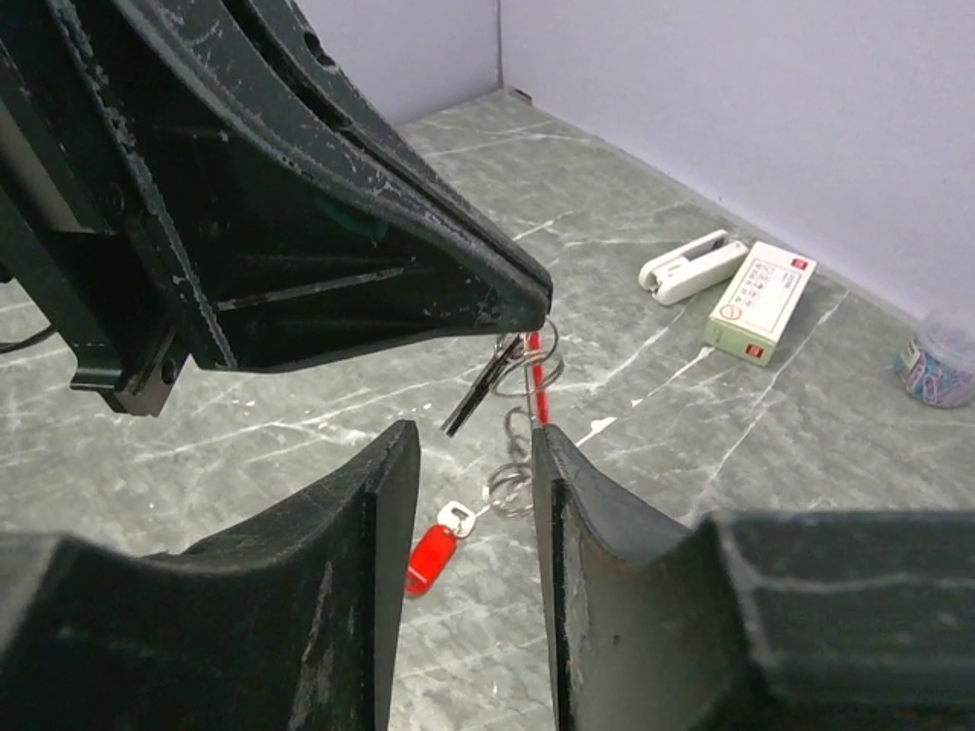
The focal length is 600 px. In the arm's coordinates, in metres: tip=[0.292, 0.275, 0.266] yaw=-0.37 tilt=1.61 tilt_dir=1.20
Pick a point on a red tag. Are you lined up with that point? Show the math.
Red tag: at (434, 549)
Where the gripper would land if lowered straight down: (509, 689)
Gap right in the picture ≈ -0.048 m
Gap up in the picture ≈ 0.082 m
Picture right, in the arm's axes = (cos(yaw), sin(yaw)) = (cos(-0.37), sin(-0.37)) = (0.932, -0.362)
Picture up, in the arm's axes = (-sin(yaw), cos(yaw)) = (0.362, 0.932)
Move = gap right * picture right + gap up * picture up = -0.048 * (0.932, -0.362) + 0.082 * (0.362, 0.932) = (-0.015, 0.094) m
New position = tip + move = (0.292, 0.275) + (-0.015, 0.094) = (0.277, 0.369) m
Distance to move = sqrt((-0.015)^2 + 0.094^2) = 0.095 m
Lined up (within 0.02 m)? 0.095 >= 0.02, so no
